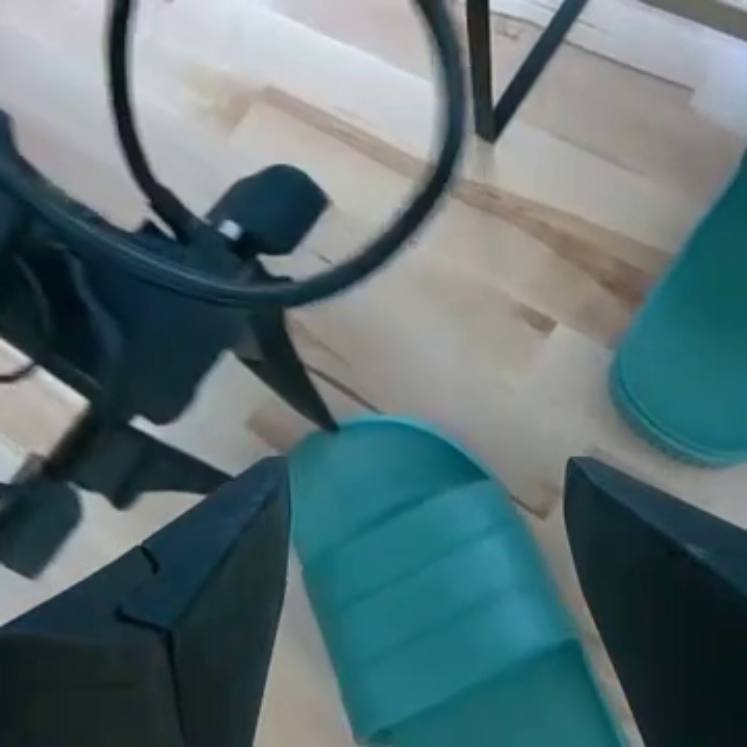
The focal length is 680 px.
how much up/down does the arm need to go, in the end effector's frame, to face the teal slide at column 447, row 623 straight on
[cm]
Answer: Down 14.9cm.
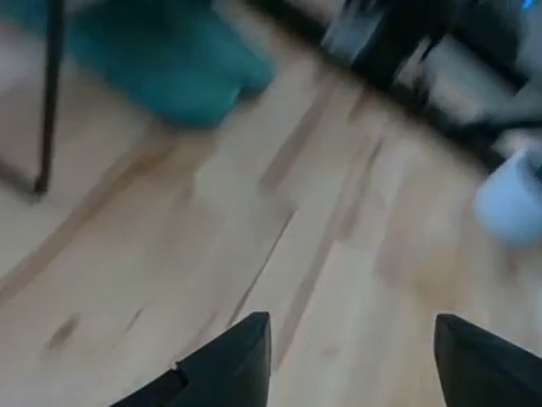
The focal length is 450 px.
how much up/down does the arm need to go, in the end effector's frame, to face the teal slide straight on
[cm]
Answer: Up 9.4cm.
